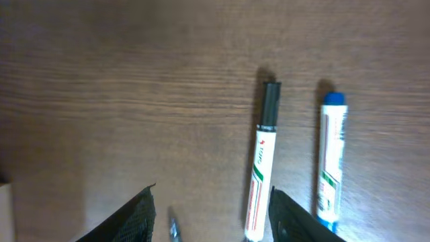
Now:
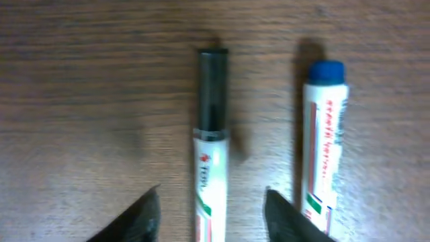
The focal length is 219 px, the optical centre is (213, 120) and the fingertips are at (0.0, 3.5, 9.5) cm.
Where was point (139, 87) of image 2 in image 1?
[225, 100]
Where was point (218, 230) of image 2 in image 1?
[265, 191]
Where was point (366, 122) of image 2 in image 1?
[360, 130]
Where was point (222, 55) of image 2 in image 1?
[278, 86]
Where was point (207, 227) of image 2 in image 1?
[258, 188]
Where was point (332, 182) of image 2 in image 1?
[338, 164]
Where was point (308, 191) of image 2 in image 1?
[323, 170]
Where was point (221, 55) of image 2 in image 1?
[277, 86]
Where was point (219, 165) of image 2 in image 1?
[270, 148]
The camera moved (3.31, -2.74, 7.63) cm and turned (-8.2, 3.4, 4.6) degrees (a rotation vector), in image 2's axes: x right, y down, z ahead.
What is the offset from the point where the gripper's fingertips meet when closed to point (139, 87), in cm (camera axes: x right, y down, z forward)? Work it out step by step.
Match in image 1: (225, 100)
Lens distortion: small
Corrected for the turn = (225, 100) rotated by (8.2, -3.4, -4.6) degrees = (209, 67)
Parallax in x = 209 - 139 = 70 px
Pixels from centre = 209 - 213 = -4 px
Depth = (focal length * move right - pixels from centre * move ahead) / parallax = (219 * 3.31 - (-4) * 7.63) / 70 = (724.89 - (-30.52)) / 70 = 755.41 / 70 = 10.8 cm
Right of the camera = (x - centre x) * depth / focal length = (139 - 213) * 10.8 / 219 = -3.6 cm
Down from the camera = (y - centre y) * depth / focal length = (87 - 120) * 10.8 / 219 = -1.6 cm
From the fingertips = (right, down, depth) - fingertips = (-3.6, -1.6, 10.8) - (0.0, 3.5, 9.5) = (-3.6, -5.1, 1.3) cm
If I closed now, would that point be between the fingertips? no
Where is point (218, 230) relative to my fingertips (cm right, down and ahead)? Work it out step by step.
Match in image 1: (265, 191)
Lens distortion: small
Corrected for the turn = (265, 191) rotated by (8.2, -3.4, -4.6) degrees = (254, 153)
Parallax in y = 153 - 230 = -77 px
Pixels from centre = 153 - 120 = 33 px
Depth = (focal length * move down - pixels from centre * move ahead) / parallax = (219 * (-2.74) - 33 * 7.63) / (-77) = (-600.06 - 251.79) / (-77) = -851.85 / (-77) = 11.1 cm
Right of the camera = (x - centre x) * depth / focal length = (218 - 213) * 11.1 / 219 = 0.3 cm
Down from the camera = (y - centre y) * depth / focal length = (230 - 120) * 11.1 / 219 = 5.6 cm
From the fingertips = (right, down, depth) - fingertips = (0.3, 5.6, 11.1) - (0.0, 3.5, 9.5) = (0.3, 2.1, 1.6) cm
If I closed now, would that point be between the fingertips? no
